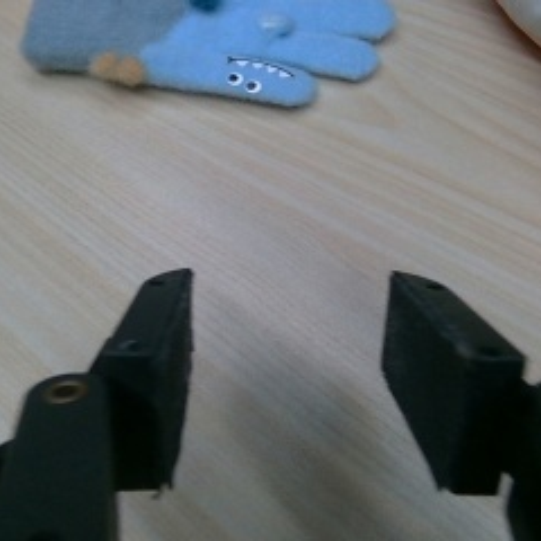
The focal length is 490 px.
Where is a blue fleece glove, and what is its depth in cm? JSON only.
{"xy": [242, 50], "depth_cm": 17.9}
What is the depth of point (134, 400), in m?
0.069
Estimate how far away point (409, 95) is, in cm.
17.6
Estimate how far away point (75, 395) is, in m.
0.066
